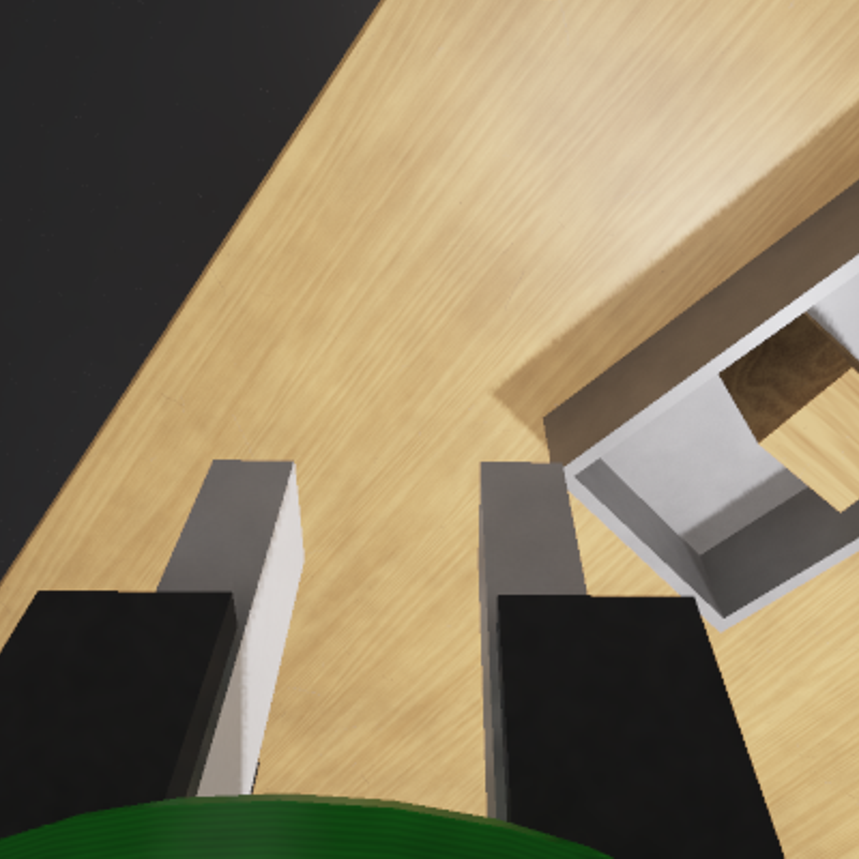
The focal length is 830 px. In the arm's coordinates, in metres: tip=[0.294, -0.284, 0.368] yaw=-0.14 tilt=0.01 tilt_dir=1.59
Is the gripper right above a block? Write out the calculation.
Block: at (821, 413)
Spot straight below the gripper: (434, 118)
Gap right in the picture: about 0.175 m
Gap up in the picture: about -0.112 m
Picture right, in the arm's axes = (cos(yaw), sin(yaw)) = (cos(-0.14), sin(-0.14)) = (0.990, -0.140)
Picture up, in the arm's axes = (-sin(yaw), cos(yaw)) = (0.140, 0.990)
Move = gap right * picture right + gap up * picture up = 0.175 * (0.990, -0.140) + (-0.112) * (0.140, 0.990) = (0.158, -0.135) m
Goal = tip + move = (0.294, -0.284) + (0.158, -0.135) = (0.452, -0.419) m
Length of the move = sqrt(0.158^2 + (-0.135)^2) = 0.208 m
Lined up (within 0.02 m)? 0.208 >= 0.02, so no
